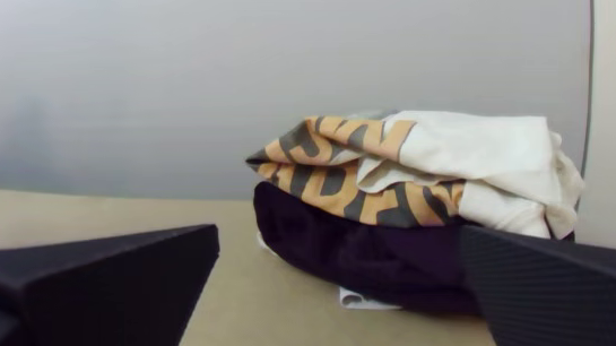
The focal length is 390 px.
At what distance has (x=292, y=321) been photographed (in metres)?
0.312

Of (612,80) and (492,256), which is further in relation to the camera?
(612,80)

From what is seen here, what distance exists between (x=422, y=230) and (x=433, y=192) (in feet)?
0.112

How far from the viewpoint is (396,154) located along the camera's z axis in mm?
309

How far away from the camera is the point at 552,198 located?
0.249 metres

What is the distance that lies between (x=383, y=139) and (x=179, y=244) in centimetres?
25.8

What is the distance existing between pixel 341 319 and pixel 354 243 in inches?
2.61

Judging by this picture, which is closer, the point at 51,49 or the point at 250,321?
the point at 250,321

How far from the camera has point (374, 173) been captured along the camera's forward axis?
33.7 cm

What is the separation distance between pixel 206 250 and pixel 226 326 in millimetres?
234

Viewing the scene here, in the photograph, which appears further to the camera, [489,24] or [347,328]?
[489,24]

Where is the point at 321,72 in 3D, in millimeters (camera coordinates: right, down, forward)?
(22, -169, 644)

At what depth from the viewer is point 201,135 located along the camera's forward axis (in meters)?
0.681

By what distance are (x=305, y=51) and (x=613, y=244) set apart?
0.708 m

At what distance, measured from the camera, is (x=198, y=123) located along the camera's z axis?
67.6 cm

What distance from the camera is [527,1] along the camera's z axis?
1.924ft

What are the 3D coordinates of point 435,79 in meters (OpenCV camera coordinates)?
(0.223, -0.162, 0.641)

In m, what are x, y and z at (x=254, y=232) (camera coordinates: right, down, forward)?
(-0.067, 0.074, 0.480)

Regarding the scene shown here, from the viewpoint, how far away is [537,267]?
0.217ft

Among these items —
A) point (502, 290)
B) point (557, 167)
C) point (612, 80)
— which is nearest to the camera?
point (502, 290)

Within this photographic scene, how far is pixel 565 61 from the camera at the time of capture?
0.617 m

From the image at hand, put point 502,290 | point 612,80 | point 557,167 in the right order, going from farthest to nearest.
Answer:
1. point 612,80
2. point 557,167
3. point 502,290

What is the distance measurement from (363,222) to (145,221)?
32.5 cm
